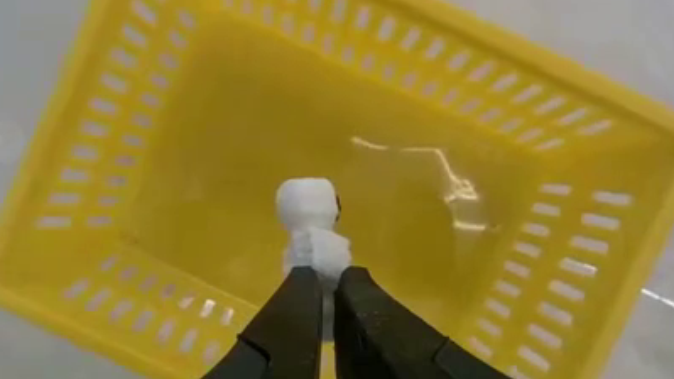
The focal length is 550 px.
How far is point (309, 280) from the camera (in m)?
0.099
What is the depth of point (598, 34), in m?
0.191
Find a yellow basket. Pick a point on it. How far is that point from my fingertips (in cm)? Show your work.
Where the fingertips would meet: at (339, 303), depth: about 10.9 cm
Yellow basket: at (271, 66), depth: about 18.8 cm
Forward = object depth - fingertip depth = 18.8 - 10.9 = 7.9 cm
Right of the fingertips: about -1.6 cm
Down from the fingertips: about -6.7 cm
Total distance = sqrt(forward^2 + right^2 + down^2) = sqrt(7.9^2 + (-1.6)^2 + (-6.7)^2) = 10.5 cm
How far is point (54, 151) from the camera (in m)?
0.140
